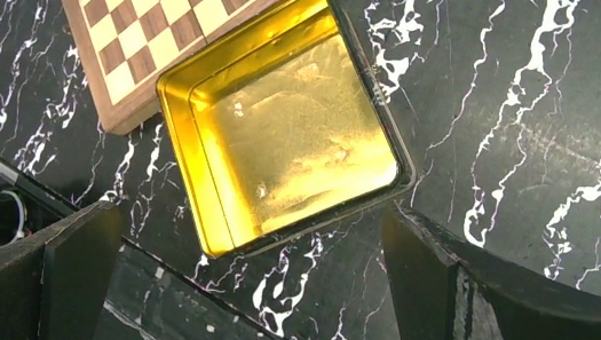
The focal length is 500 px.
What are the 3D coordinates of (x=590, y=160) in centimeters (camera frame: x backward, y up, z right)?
(-33.9, 0.6, 19.2)

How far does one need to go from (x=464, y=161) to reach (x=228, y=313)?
0.24 metres

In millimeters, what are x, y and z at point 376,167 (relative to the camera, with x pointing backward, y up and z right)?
(-395, 2, 59)

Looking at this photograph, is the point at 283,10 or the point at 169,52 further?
the point at 169,52

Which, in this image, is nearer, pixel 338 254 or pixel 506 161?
pixel 506 161

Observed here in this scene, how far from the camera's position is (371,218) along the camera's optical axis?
397 millimetres

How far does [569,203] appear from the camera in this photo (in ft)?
1.12

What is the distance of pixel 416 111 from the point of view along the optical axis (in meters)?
0.39

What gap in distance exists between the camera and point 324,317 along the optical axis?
15.90 inches

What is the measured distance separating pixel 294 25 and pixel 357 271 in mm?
210

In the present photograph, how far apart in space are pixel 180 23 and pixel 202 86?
6.4 cm

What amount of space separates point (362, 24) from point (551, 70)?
0.482ft

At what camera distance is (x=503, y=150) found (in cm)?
36.1

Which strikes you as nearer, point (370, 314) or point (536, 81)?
point (536, 81)

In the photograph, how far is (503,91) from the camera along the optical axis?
364 mm

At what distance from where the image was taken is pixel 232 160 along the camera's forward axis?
45.0 cm

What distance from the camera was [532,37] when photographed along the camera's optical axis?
35.9cm

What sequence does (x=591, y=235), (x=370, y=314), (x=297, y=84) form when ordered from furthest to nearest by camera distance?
(x=297, y=84), (x=370, y=314), (x=591, y=235)

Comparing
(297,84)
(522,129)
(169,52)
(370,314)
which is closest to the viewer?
(522,129)

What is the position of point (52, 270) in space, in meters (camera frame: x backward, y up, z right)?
(-0.102, -0.021, -0.052)

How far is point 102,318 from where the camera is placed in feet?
1.63

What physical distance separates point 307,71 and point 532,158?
18.9 cm

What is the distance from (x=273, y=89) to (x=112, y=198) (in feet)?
0.69
